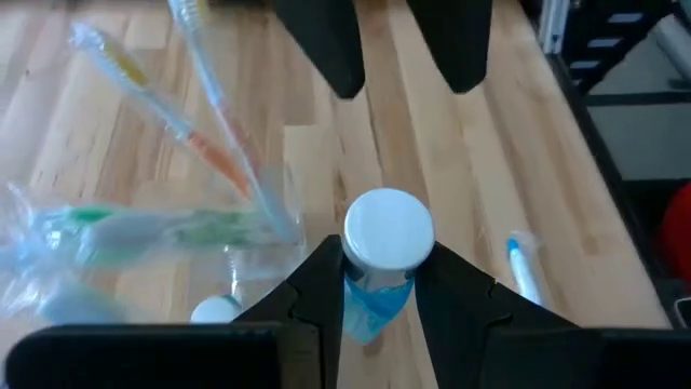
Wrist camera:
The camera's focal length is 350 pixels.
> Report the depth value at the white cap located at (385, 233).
88 mm.
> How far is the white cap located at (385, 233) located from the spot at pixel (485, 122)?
327 mm.
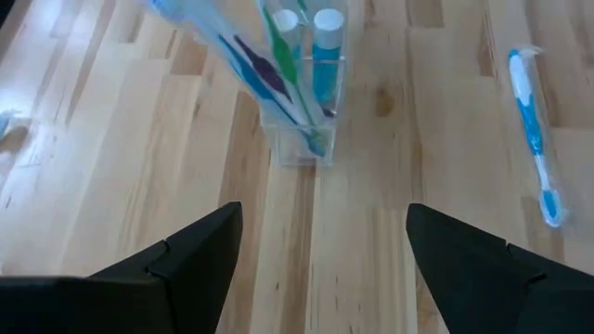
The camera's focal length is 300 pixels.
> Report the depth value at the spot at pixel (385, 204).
272 mm.
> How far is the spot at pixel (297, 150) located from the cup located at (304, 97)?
57 mm.
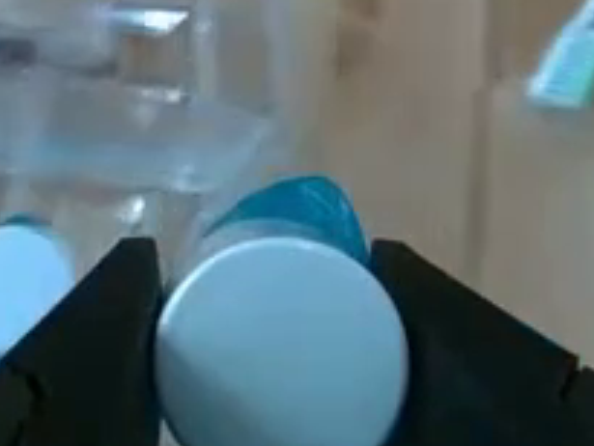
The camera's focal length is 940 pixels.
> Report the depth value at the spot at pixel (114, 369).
74 mm.
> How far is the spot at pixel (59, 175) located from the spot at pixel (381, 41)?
100 mm.
